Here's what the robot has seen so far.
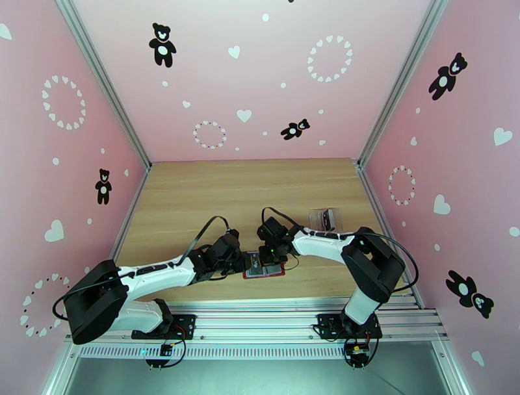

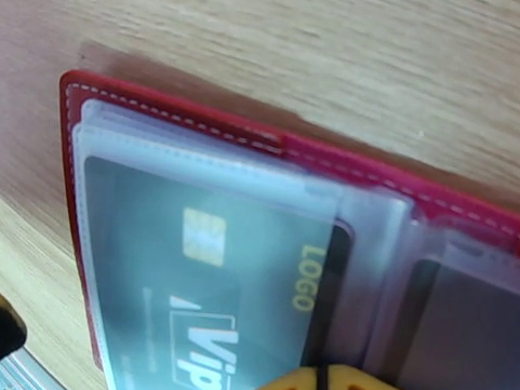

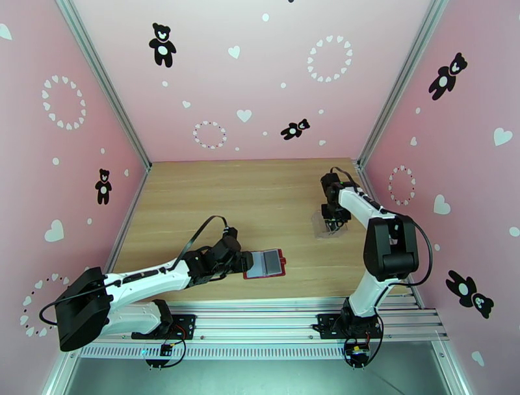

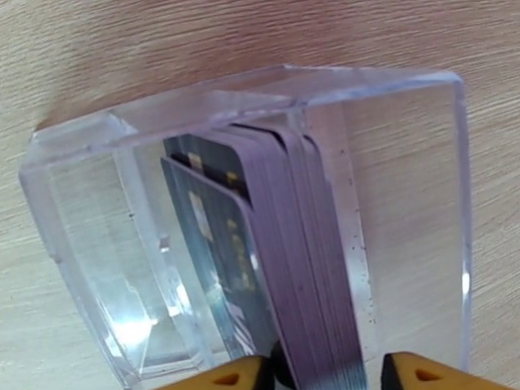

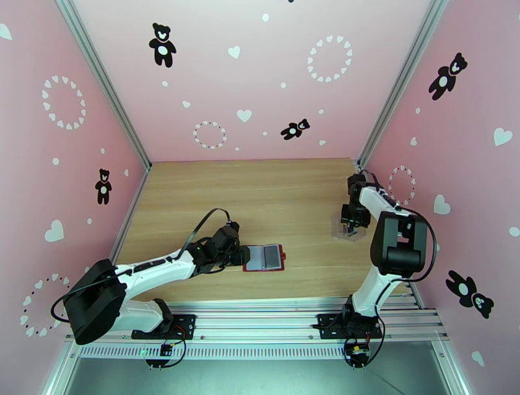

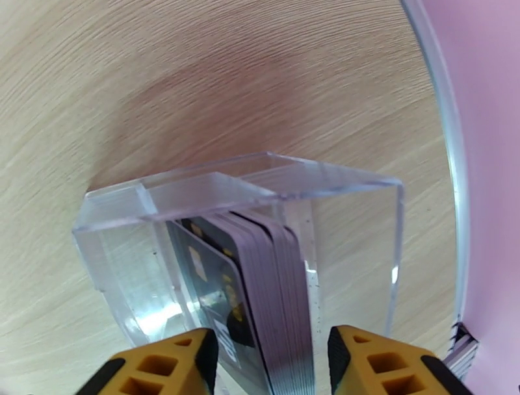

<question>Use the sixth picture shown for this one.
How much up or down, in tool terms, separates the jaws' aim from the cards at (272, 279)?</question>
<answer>Nudge it 37 mm up.</answer>
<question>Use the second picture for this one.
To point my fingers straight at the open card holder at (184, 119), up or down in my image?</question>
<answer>It's up.</answer>
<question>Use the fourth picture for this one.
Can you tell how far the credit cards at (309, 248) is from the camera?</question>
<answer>Close to 77 mm.</answer>
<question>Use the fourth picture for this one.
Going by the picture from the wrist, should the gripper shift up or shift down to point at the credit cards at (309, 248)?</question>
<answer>Nudge it up.</answer>
